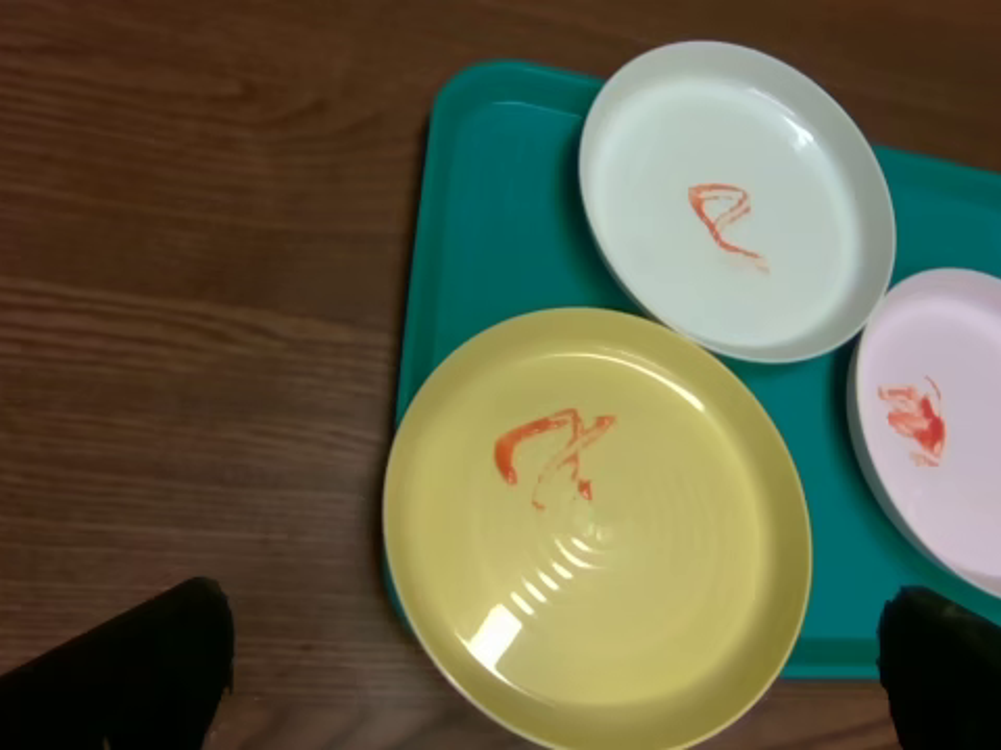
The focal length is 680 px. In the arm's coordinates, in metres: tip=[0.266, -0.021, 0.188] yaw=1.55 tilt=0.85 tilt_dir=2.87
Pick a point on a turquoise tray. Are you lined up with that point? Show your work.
Turquoise tray: at (505, 261)
Where the gripper would land if lowered vertically: (425, 624)
Offset right in the image ≈ 0.029 m
Offset up in the image ≈ 0.170 m
Image right, in the arm's axes = (cos(yaw), sin(yaw)) = (cos(1.55), sin(1.55)) = (0.021, 1.000)
Image up, in the arm's axes = (-sin(yaw), cos(yaw)) = (-1.000, 0.021)
Move = offset right × image right + offset up × image up = 0.029 × (0.021, 1.000) + 0.170 × (-1.000, 0.021) = (-0.169, 0.033) m
Goal = tip + move = (0.266, -0.021) + (-0.169, 0.033) = (0.097, 0.012) m
Distance to move = √((-0.169)² + 0.033²) = 0.172 m
Lined up (within 0.02 m)? 0.172 ≥ 0.02, so no
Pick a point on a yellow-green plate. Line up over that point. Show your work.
Yellow-green plate: at (599, 521)
Where the gripper would land if lowered vertically: (425, 624)
Offset right in the image ≈ 0.073 m
Offset up in the image ≈ 0.043 m
Image right, in the arm's axes = (cos(yaw), sin(yaw)) = (cos(1.55), sin(1.55)) = (0.021, 1.000)
Image up, in the arm's axes = (-sin(yaw), cos(yaw)) = (-1.000, 0.021)
Move = offset right × image right + offset up × image up = 0.073 × (0.021, 1.000) + 0.043 × (-1.000, 0.021) = (-0.041, 0.074) m
Goal = tip + move = (0.266, -0.021) + (-0.041, 0.074) = (0.225, 0.053) m
Distance to move = √((-0.041)² + 0.074²) = 0.085 m
Lined up already (within 0.02 m)? 0.085 ≥ 0.02, so no
